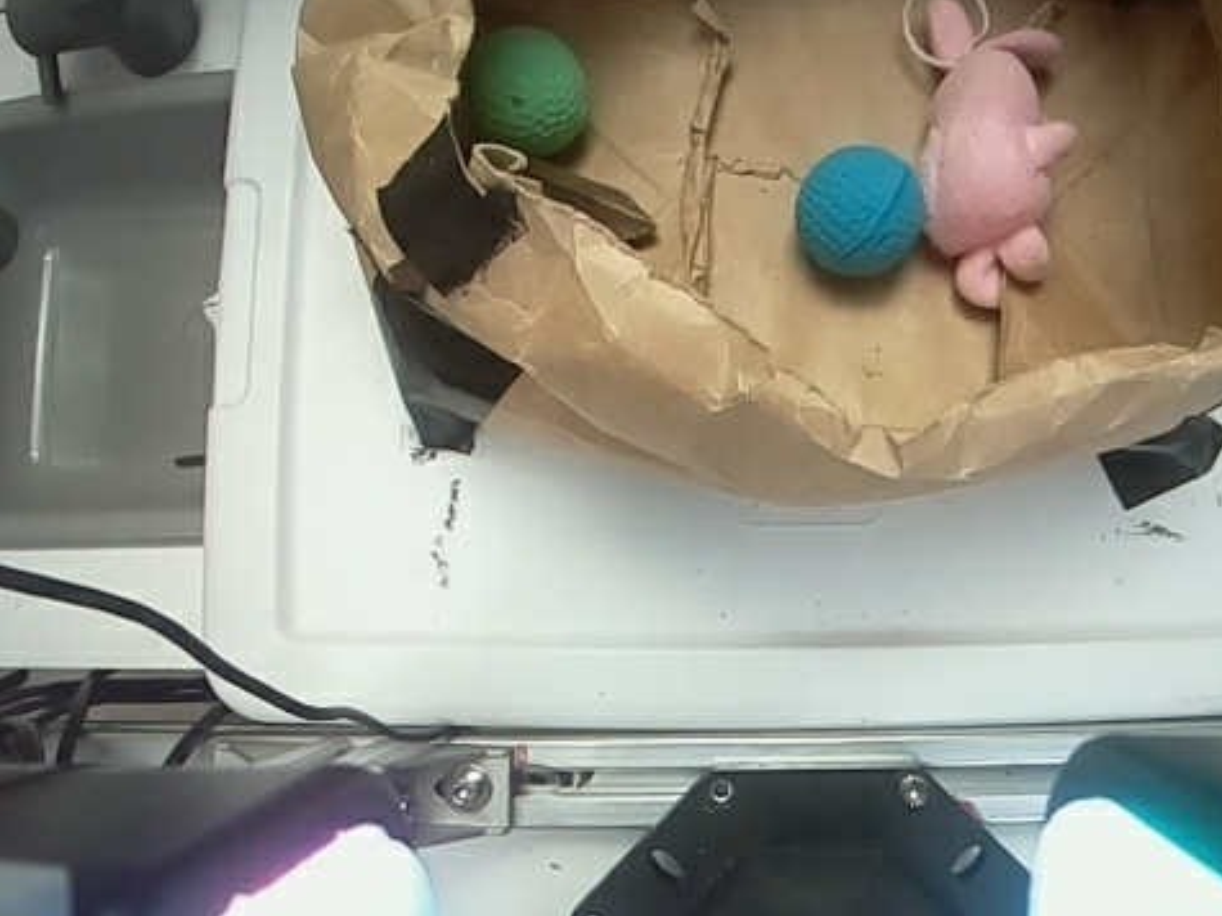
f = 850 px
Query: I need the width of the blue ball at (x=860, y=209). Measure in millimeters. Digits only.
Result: 40
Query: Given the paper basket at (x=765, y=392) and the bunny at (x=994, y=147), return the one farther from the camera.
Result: bunny
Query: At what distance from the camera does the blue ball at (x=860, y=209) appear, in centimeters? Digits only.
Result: 25
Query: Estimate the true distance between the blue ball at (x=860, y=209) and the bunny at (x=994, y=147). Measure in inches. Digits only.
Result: 2
